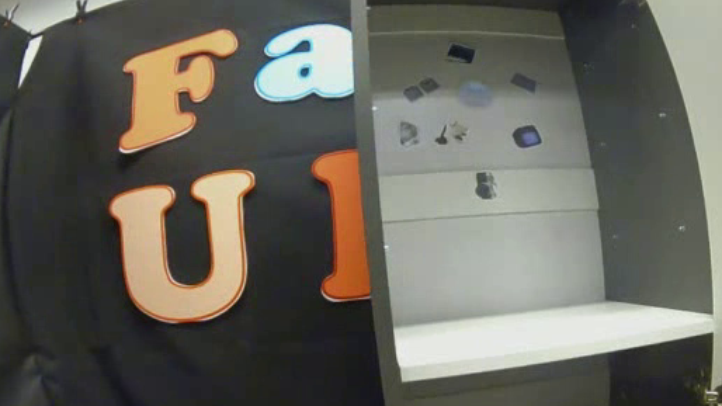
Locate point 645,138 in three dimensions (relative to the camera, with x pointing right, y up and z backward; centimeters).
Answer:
(36.8, 12.0, -51.2)

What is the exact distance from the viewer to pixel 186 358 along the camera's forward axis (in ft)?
2.65

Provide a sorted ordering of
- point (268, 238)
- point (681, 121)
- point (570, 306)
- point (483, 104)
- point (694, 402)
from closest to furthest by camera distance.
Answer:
1. point (694, 402)
2. point (681, 121)
3. point (570, 306)
4. point (483, 104)
5. point (268, 238)

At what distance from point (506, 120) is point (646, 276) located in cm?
36.1

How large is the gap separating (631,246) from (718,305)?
21.4 centimetres

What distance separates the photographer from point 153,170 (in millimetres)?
899

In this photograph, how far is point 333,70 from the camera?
95.8cm

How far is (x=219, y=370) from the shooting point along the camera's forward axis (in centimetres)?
80.3

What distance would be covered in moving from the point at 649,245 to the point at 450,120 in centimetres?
37.5

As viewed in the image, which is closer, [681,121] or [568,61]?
[681,121]

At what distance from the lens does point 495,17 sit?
0.75 meters

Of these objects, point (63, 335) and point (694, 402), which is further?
point (63, 335)

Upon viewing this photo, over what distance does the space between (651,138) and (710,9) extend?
0.22 m

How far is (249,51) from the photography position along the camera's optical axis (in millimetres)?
980

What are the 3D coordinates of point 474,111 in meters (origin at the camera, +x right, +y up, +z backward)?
(0.178, 0.176, -0.713)

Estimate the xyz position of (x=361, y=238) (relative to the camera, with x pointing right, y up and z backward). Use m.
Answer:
(0.001, -0.074, -0.839)

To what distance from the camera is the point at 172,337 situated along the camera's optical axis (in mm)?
815

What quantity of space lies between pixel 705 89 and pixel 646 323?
304 millimetres

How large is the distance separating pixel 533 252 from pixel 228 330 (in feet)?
1.92

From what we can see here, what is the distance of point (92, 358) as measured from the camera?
0.82 metres

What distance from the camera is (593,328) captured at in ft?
1.31

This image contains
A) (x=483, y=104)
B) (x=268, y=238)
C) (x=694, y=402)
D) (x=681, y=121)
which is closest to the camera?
(x=694, y=402)

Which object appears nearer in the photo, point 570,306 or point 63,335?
point 570,306
